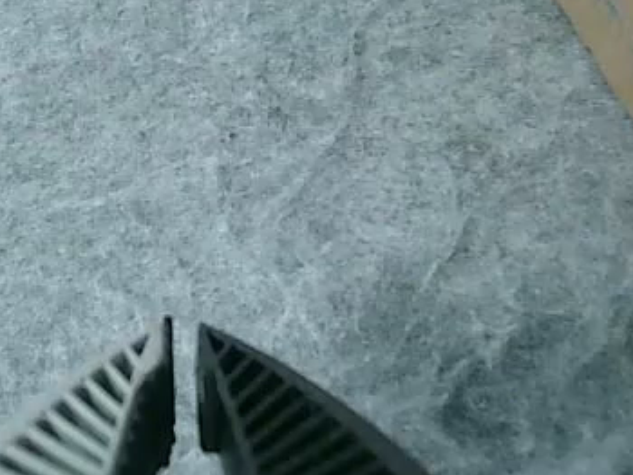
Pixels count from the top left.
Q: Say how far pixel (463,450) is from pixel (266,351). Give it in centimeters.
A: 5.7 centimetres
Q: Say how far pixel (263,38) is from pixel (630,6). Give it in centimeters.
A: 12.0 centimetres
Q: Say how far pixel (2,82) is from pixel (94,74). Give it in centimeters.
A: 3.8 centimetres
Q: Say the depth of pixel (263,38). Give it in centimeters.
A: 27.8 centimetres
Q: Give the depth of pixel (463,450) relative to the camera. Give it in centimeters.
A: 20.0 centimetres
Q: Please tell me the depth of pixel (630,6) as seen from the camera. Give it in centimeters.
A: 20.6 centimetres
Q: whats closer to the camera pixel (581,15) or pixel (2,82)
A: pixel (581,15)
